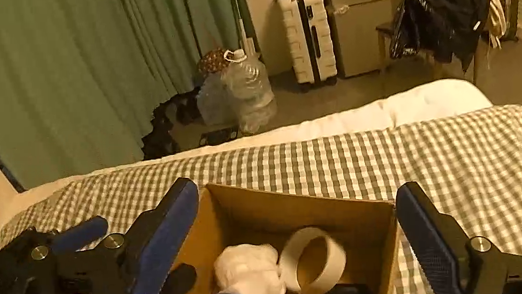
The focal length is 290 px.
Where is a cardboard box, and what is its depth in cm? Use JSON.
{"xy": [234, 216], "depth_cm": 33.9}
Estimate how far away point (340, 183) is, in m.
0.397
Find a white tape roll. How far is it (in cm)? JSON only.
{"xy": [333, 269], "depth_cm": 26.0}
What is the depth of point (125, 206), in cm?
42.6
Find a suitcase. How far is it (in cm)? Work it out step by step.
Pixel: (304, 16)
Opposite edges: (288, 42), (330, 32)
Apparent span = √((330 − 288)² + (42 − 32)²) = 43 px
Real span ≈ 26.2 cm
Distance from the camera = focal length × real span ÷ apparent span = 290 × 26.2 ÷ 43 = 176.7 cm
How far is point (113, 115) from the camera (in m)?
1.404
